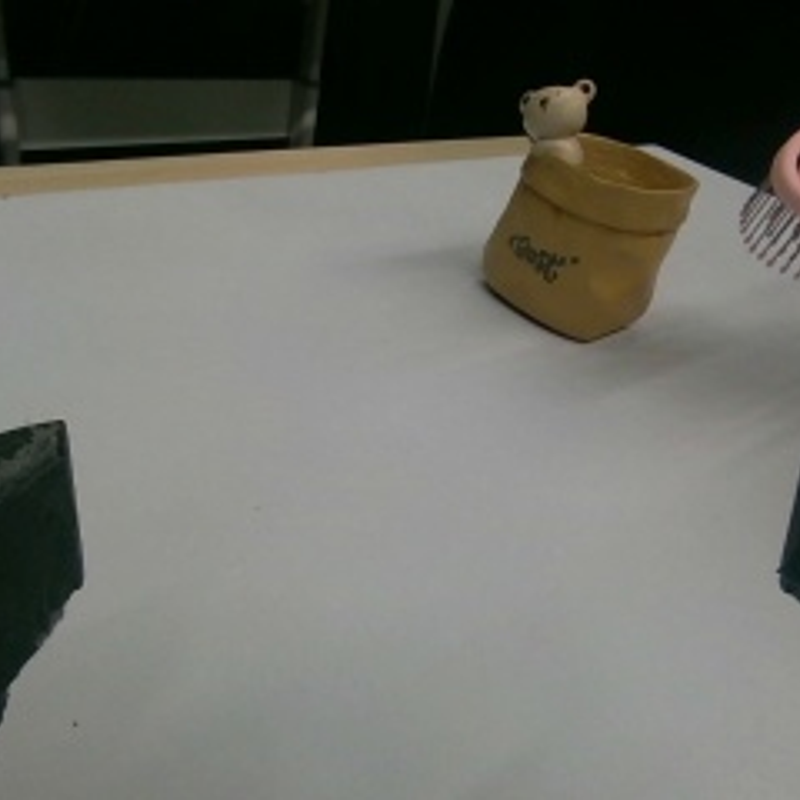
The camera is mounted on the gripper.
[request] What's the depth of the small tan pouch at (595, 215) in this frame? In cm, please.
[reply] 31.4 cm
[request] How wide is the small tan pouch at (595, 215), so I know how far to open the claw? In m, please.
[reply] 0.076 m
